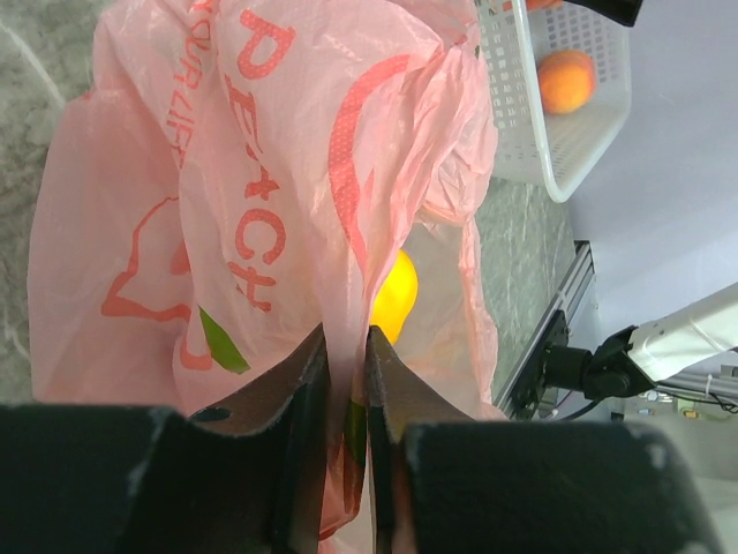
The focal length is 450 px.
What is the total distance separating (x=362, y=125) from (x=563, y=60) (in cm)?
54.3

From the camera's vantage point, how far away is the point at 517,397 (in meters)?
0.621

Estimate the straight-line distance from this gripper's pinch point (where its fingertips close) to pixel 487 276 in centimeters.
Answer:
42.2

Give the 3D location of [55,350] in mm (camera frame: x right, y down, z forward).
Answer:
(-149, 34, 214)

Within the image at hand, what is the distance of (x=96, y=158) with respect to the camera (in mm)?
221

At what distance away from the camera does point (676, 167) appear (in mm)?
691

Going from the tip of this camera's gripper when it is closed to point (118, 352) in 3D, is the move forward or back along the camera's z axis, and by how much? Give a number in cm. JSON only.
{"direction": "forward", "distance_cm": 8.4}

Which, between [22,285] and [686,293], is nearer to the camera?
[22,285]

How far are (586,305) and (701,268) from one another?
0.622 feet

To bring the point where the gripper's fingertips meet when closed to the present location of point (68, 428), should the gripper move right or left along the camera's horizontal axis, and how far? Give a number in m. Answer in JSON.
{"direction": "left", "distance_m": 0.016}

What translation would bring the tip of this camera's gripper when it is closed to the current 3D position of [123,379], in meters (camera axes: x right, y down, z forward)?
(-0.122, 0.034, 0.086)

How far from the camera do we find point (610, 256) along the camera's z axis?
2.730 ft

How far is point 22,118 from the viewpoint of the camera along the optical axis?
0.202 metres

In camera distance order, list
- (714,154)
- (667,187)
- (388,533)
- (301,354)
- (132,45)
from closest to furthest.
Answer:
(388,533) < (301,354) < (132,45) < (714,154) < (667,187)

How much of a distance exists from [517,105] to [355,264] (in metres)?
0.329

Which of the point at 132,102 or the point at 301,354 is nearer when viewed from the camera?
the point at 301,354

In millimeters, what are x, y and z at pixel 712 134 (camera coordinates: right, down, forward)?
(496, -209, 643)

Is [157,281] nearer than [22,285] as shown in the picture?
No

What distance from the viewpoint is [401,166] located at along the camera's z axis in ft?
0.457

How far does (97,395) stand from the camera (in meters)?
0.226

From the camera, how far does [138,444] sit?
3.3cm

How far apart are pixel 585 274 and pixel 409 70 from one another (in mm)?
790

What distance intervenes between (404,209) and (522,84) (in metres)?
0.296

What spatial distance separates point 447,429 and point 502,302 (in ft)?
1.866

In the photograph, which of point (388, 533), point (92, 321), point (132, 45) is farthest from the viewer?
point (92, 321)

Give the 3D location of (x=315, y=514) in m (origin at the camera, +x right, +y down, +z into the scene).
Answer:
(-0.012, 0.053, 0.102)

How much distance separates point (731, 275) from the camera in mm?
731
